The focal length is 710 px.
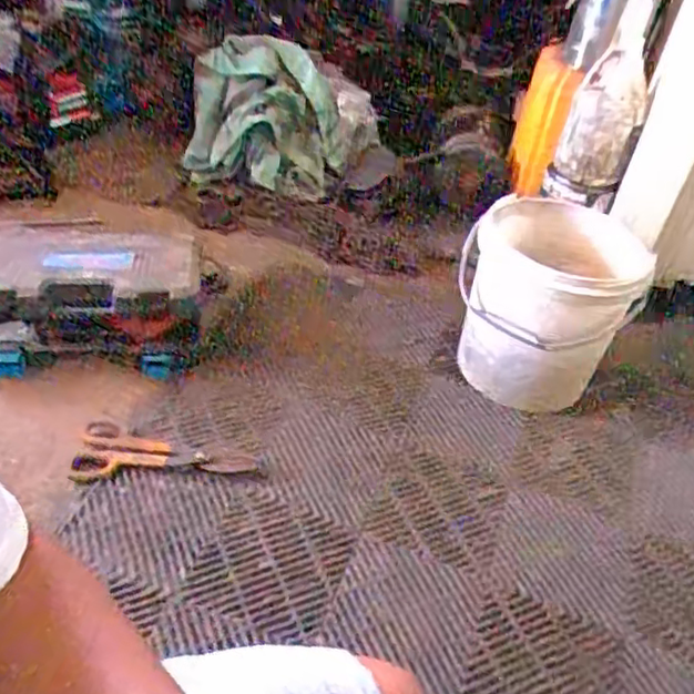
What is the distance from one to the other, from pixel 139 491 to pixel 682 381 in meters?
0.914

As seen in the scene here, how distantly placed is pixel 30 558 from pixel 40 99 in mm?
1520

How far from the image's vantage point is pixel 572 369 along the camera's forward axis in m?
1.222

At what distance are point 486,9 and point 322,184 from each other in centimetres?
61.7

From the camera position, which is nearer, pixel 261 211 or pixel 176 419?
pixel 176 419

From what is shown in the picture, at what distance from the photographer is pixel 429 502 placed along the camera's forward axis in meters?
1.163

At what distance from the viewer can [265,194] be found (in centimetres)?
165.9

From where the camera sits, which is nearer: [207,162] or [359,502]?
[359,502]

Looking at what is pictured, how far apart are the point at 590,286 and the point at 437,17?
0.993 m

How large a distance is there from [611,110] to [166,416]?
1.067m

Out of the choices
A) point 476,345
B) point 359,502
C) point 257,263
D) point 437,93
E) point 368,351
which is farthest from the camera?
point 437,93

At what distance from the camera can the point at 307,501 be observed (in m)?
1.114

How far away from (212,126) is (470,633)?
1.225 meters

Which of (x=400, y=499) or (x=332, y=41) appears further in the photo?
(x=332, y=41)

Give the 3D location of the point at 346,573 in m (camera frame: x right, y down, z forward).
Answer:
(-0.001, 0.327, 1.029)

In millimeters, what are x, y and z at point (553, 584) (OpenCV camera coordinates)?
(308, 354, 1064)

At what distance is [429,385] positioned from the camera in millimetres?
1387

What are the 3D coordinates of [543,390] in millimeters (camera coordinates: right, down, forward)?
(352, 78, 1279)

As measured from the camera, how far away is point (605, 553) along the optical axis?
3.616 feet

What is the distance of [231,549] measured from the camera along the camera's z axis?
1042 mm

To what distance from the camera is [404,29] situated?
70.59 inches

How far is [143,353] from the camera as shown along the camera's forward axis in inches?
48.77

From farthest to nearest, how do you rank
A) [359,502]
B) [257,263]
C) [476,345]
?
1. [257,263]
2. [476,345]
3. [359,502]
